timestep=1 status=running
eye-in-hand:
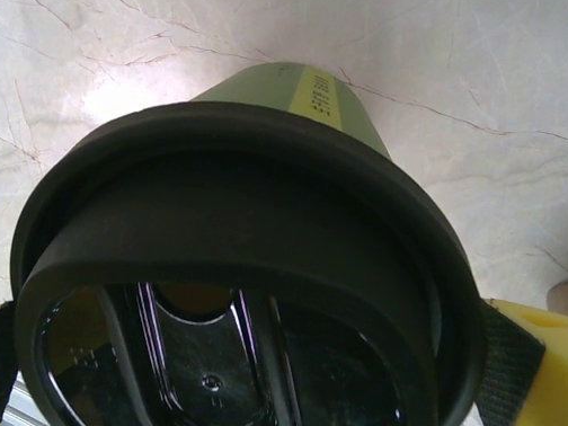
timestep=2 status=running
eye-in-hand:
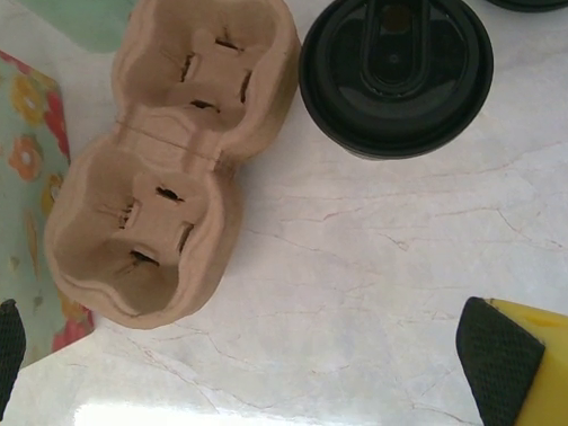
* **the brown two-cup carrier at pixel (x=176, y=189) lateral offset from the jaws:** 3.7cm left.
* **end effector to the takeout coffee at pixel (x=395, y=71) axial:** 13.2cm.
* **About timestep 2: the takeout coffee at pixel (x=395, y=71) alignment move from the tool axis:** 7.3cm right and 1.8cm up.
